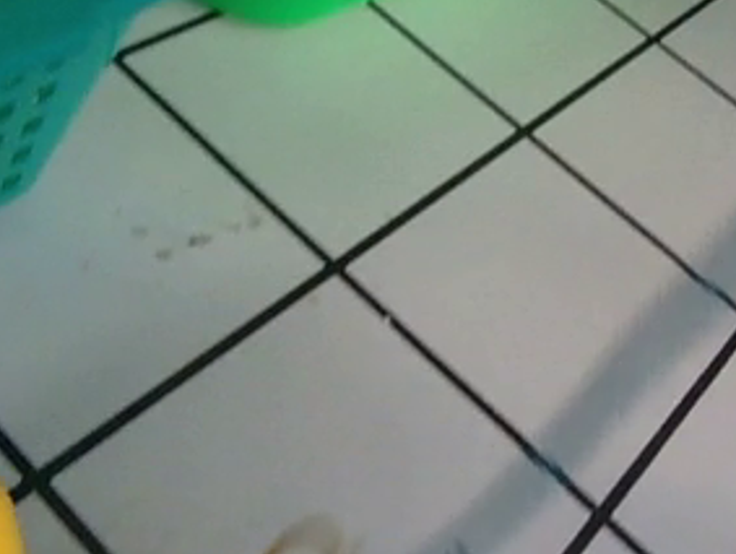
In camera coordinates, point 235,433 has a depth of 26.2 cm.
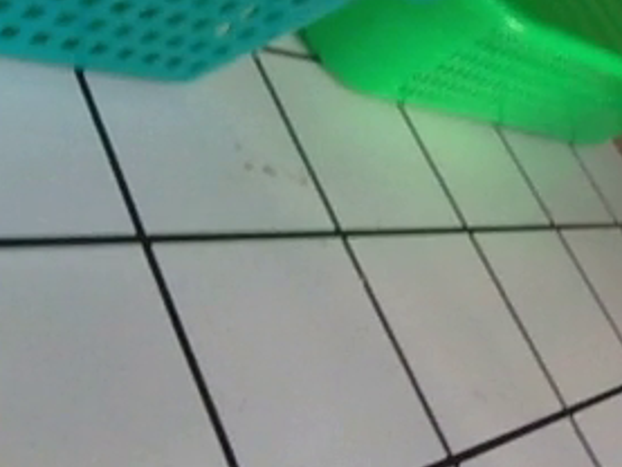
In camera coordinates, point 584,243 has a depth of 53.4 cm.
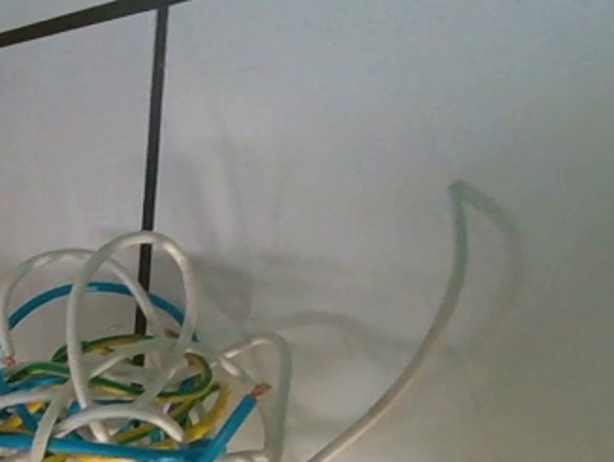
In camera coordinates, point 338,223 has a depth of 12.3 cm.
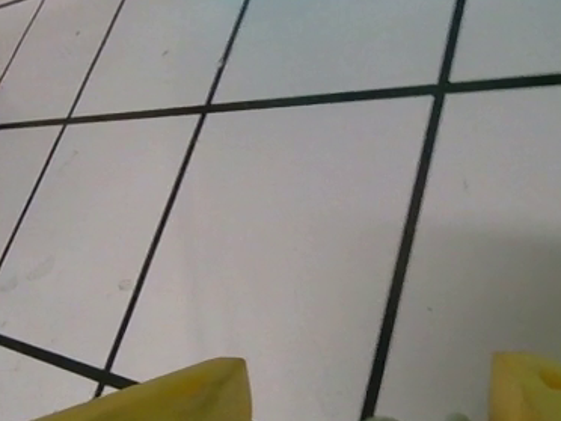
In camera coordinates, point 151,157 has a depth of 24.0 cm.
